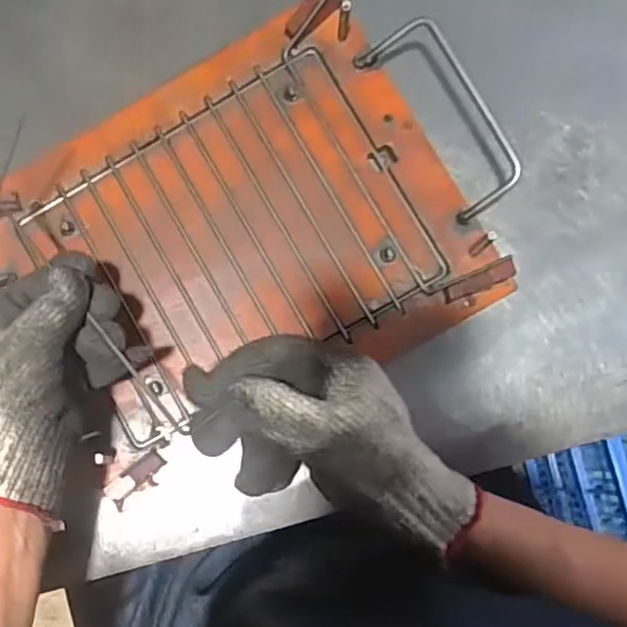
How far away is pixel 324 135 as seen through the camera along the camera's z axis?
472 mm

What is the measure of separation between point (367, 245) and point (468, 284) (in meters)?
0.071

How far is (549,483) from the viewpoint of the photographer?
1080mm

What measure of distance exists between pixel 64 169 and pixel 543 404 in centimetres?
37.0

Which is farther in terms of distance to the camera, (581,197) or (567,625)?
(581,197)

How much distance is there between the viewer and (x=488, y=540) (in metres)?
0.326

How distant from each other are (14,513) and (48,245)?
210 millimetres

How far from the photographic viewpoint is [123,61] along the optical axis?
49.4 centimetres

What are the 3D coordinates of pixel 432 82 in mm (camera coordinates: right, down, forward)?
(77, -157, 501)

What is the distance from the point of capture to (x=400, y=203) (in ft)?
1.531

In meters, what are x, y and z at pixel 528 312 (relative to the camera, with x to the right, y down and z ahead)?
(0.142, 0.005, 0.473)

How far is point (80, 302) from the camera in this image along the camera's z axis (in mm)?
351

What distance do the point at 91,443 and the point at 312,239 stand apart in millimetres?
206

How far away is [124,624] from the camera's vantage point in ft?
1.616

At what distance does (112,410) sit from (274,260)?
0.153m

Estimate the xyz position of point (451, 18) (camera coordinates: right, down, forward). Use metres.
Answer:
(0.088, -0.198, 0.503)

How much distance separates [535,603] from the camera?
0.314 m

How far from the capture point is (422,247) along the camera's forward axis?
0.461 m

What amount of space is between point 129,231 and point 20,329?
143 mm

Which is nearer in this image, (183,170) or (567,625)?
(567,625)
